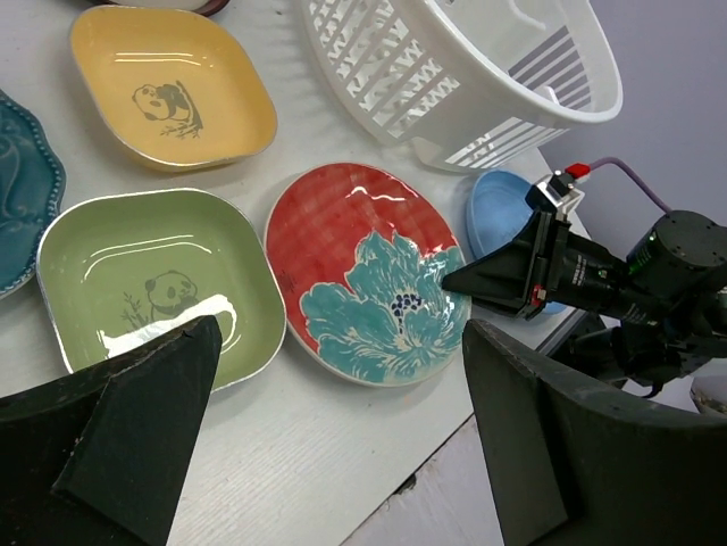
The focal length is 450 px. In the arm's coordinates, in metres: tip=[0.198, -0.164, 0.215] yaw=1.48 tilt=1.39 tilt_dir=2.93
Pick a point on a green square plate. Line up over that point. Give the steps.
Green square plate: pixel (148, 284)
Going straight down, the gripper lands at: (182, 414)
Error right in the image ≈ -0.040 m
Error up in the image ≈ 0.084 m
Image right, in the arm's axes = (cos(yaw), sin(yaw)) = (cos(1.48), sin(1.48)) = (0.091, 0.996)
Image up, in the arm's axes = (-sin(yaw), cos(yaw)) = (-0.996, 0.091)
Move = error right · image right + error up · image up = -0.040 · (0.091, 0.996) + 0.084 · (-0.996, 0.091) = (-0.087, -0.032) m
Target = tip + move = (0.198, -0.164) + (-0.087, -0.032) = (0.111, -0.196) m
Distance to move = √((-0.087)² + (-0.032)²) = 0.093 m
Lined up before moving (within 0.02 m)? 0.093 ≥ 0.02, so no
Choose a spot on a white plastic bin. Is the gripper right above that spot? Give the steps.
White plastic bin: pixel (453, 69)
Going straight down, the gripper lands at: (182, 414)
Error right in the image ≈ 0.140 m
Error up in the image ≈ 0.280 m
Image right, in the arm's axes = (cos(yaw), sin(yaw)) = (cos(1.48), sin(1.48)) = (0.091, 0.996)
Image up, in the arm's axes = (-sin(yaw), cos(yaw)) = (-0.996, 0.091)
Move = error right · image right + error up · image up = 0.140 · (0.091, 0.996) + 0.280 · (-0.996, 0.091) = (-0.266, 0.165) m
Target = tip + move = (0.198, -0.164) + (-0.266, 0.165) = (-0.068, 0.001) m
Distance to move = √((-0.266)² + 0.165²) = 0.313 m
Lined up (within 0.02 m)? 0.313 ≥ 0.02, so no
